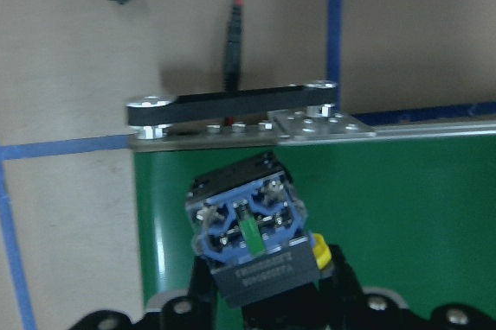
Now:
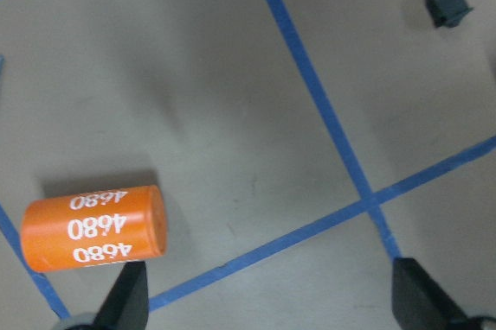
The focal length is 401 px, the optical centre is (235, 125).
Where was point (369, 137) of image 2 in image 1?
[7, 85]
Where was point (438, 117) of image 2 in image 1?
[88, 94]
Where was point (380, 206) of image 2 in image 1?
[2, 161]
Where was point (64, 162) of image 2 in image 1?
out of view
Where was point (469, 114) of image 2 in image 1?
[122, 104]
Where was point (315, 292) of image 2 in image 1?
out of view
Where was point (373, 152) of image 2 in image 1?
[8, 103]
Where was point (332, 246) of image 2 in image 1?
out of view
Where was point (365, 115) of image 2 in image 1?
[10, 60]
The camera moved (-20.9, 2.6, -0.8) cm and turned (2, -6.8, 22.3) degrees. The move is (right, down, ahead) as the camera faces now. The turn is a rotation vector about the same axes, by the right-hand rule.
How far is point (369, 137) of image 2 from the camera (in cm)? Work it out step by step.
In image 1: (7, 85)
Lens distortion: small
Corrected for the turn = (7, 85) rotated by (-2, 6.8, -22.3) degrees = (69, 176)
Parallax in x = 69 − 369 = -300 px
Pixels from centre = 69 − 235 = -166 px
Depth = (focal length × move right − pixels from centre × move ahead) ÷ parallax = (401 × (-20.9) − (-166) × (-0.8)) ÷ (-300) = (-8380.9 − 132.8) ÷ (-300) = -8513.7 ÷ (-300) = 28.4 cm
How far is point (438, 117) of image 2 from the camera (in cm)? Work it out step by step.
In image 1: (88, 94)
Lens distortion: small
Corrected for the turn = (88, 94) rotated by (-2, 6.8, -22.3) degrees = (141, 156)
Parallax in x = 141 − 438 = -297 px
Pixels from centre = 141 − 235 = -94 px
Depth = (focal length × move right − pixels from centre × move ahead) ÷ parallax = (401 × (-20.9) − (-94) × (-0.8)) ÷ (-297) = (-8380.9 − 75.2) ÷ (-297) = -8456.1 ÷ (-297) = 28.5 cm
